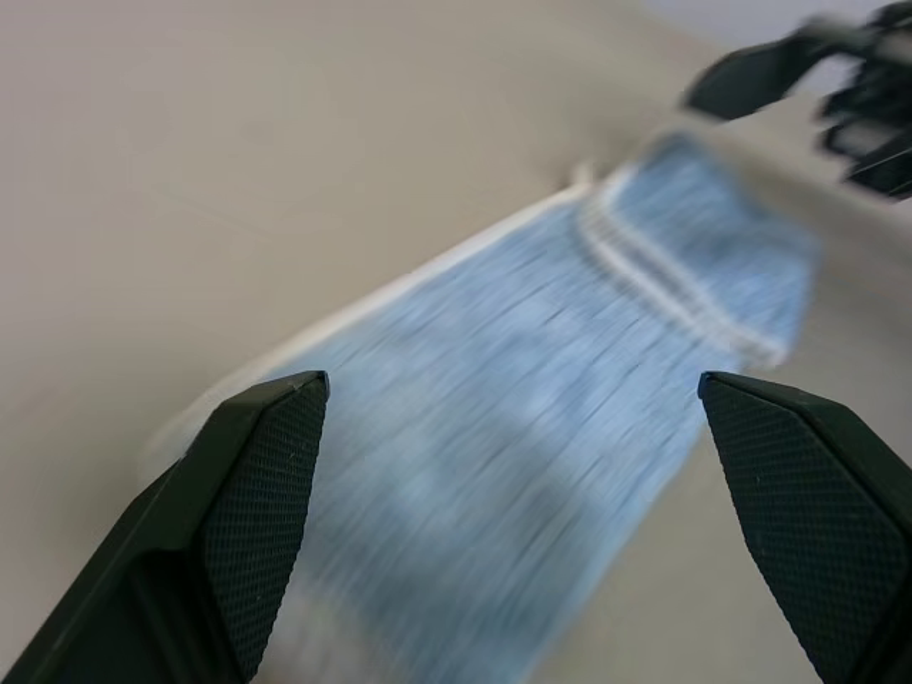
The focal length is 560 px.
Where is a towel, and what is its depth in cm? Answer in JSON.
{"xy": [542, 470], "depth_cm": 16.7}
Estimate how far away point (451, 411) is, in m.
0.17
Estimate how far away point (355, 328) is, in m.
0.18
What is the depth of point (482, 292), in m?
0.21
